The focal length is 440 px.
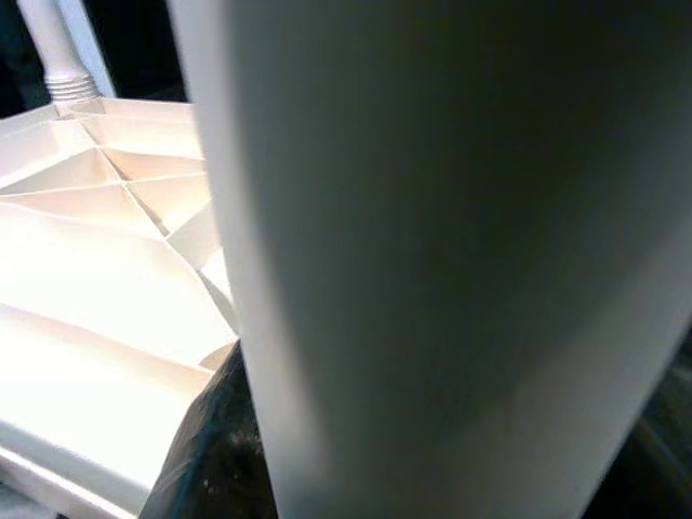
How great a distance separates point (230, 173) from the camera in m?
0.050

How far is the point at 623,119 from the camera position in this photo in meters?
0.040

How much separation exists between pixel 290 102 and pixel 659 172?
37 millimetres

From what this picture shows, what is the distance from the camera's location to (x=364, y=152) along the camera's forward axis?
4.2 cm

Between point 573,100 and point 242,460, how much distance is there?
0.194ft

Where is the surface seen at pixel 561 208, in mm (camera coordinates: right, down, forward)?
(21, -5, 43)

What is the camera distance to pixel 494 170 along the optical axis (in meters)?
0.041

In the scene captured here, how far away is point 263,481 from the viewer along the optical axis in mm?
62

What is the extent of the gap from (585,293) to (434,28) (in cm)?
3.2

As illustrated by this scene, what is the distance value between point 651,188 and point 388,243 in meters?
0.026

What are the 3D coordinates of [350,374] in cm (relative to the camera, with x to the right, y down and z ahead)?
(0.1, 1.5, 5.3)

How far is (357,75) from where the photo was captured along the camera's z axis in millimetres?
40

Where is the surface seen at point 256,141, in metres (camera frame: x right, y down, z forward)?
(-0.010, -0.012, 0.046)

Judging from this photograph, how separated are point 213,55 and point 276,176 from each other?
14mm

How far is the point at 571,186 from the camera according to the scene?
1.64 inches

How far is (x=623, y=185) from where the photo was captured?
0.139ft

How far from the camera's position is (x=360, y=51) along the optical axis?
39 mm
